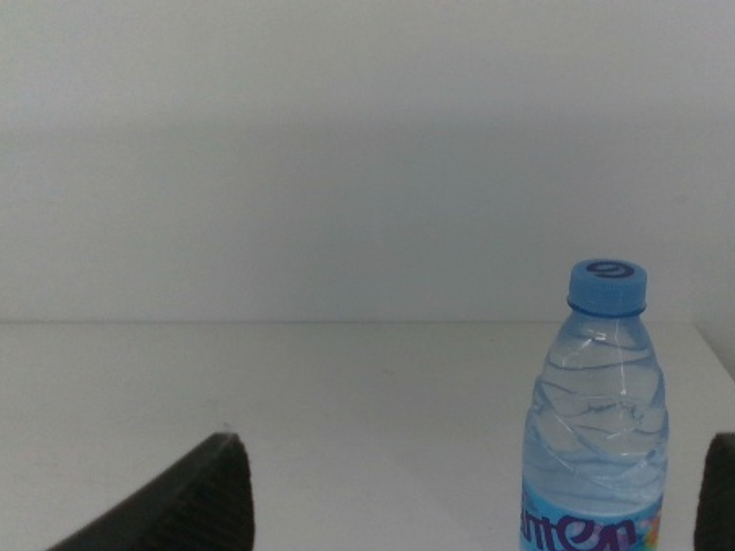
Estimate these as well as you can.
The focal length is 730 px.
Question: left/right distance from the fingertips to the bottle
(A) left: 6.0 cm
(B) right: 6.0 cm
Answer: (B)

